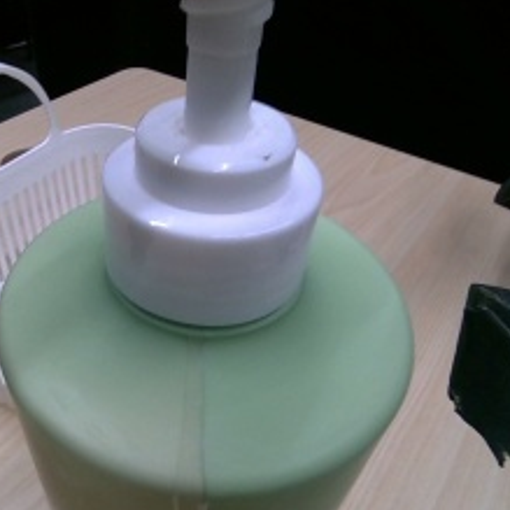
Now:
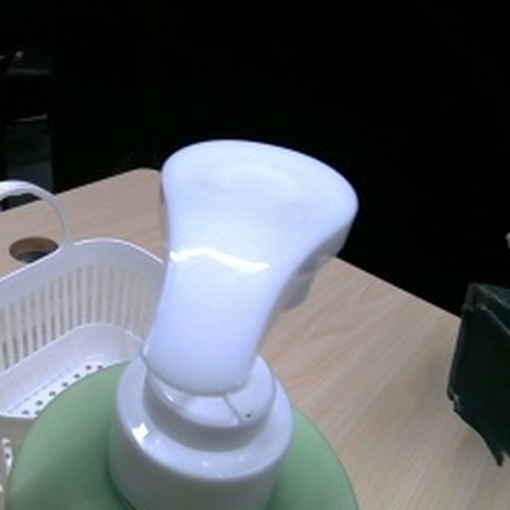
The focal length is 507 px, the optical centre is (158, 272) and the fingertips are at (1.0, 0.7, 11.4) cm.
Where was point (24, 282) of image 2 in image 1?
[15, 177]
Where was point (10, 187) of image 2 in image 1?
out of view
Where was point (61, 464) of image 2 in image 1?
[59, 292]
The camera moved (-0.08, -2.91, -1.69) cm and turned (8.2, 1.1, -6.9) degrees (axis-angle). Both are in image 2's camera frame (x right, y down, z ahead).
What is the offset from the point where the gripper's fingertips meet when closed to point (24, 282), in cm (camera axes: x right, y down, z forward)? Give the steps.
In image 1: (15, 177)
Lens distortion: small
Corrected for the turn = (15, 177) rotated by (-8.2, -1.1, 6.9) degrees = (15, 233)
Shift in y = 233 - 282 = -49 px
Pixels from centre = 233 - 272 = -39 px
Depth = (focal length * move down - pixels from centre * move ahead) / shift = (507 * (-2.91) - (-39) * (-1.69)) / (-49) = (-1475.37 - 65.91) / (-49) = -1541.28 / (-49) = 31.5 cm
Right of the camera = (x - centre x) * depth / focal length = (24 - 158) * 31.5 / 507 = -8.3 cm
Down from the camera = (y - centre y) * depth / focal length = (282 - 272) * 31.5 / 507 = 0.6 cm
From the fingertips = (right, down, depth) - fingertips = (-8.3, 0.6, 31.5) - (1.0, 0.7, 11.4) = (-9.3, -0.1, 20.1) cm
Between the fingers? no
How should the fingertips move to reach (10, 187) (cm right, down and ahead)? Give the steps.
In image 1: out of view, so can't triangulate
Depth by eye ~ 28.0 cm
Right of the camera = (x - centre x) * depth / focal length = (10 - 158) * 28.0 / 507 = -8.2 cm
Down from the camera = (y - centre y) * depth / focal length = (187 - 272) * 28.0 / 507 = -4.7 cm
From the fingertips = (right, down, depth) - fingertips = (-8.2, -4.7, 28.0) - (1.0, 0.7, 11.4) = (-9.2, -5.4, 16.6) cm
Between the fingers? no
